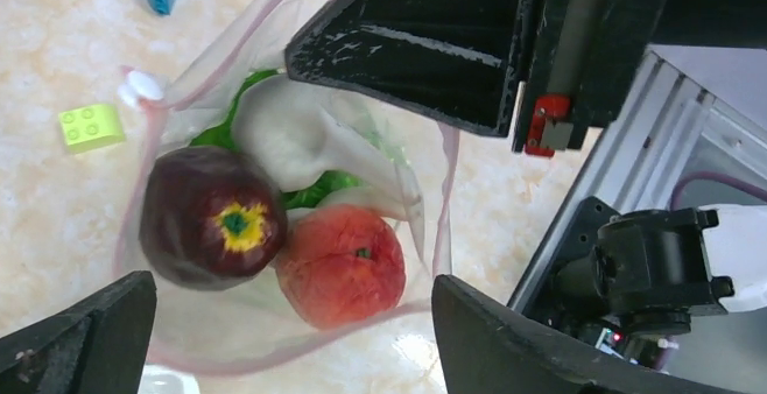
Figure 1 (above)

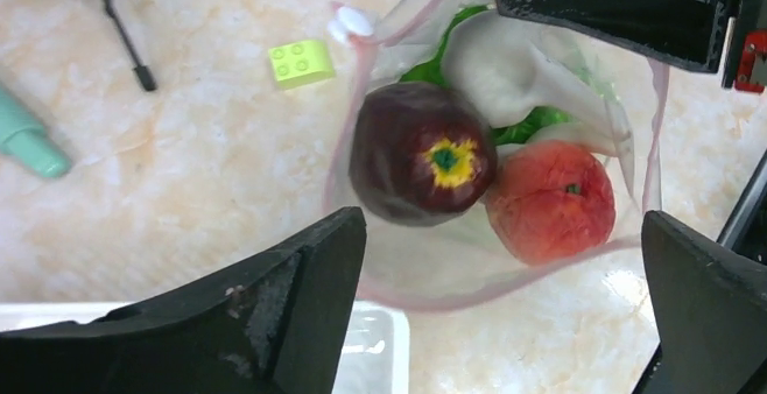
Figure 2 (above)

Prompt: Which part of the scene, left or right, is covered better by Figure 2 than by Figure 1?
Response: left

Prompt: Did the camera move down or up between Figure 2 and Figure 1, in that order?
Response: up

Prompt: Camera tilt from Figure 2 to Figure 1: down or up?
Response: up

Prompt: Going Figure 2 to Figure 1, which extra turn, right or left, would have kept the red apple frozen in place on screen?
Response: left

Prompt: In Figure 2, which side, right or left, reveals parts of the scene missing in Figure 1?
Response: left

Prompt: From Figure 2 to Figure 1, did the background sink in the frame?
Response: yes

